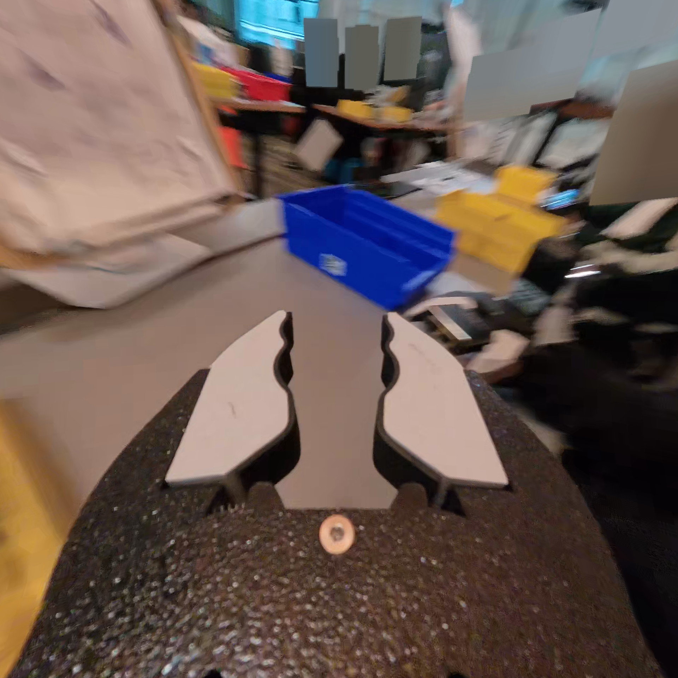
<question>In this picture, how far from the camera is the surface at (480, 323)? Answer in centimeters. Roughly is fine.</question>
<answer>29 cm</answer>
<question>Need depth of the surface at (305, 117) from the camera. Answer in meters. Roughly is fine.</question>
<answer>3.46 m</answer>
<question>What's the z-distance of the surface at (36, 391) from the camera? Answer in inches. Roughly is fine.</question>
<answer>12 in</answer>
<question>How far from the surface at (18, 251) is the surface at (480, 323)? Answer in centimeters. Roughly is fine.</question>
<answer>46 cm</answer>
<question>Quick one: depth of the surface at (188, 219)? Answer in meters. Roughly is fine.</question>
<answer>0.40 m</answer>
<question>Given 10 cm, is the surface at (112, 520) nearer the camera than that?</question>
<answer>yes</answer>
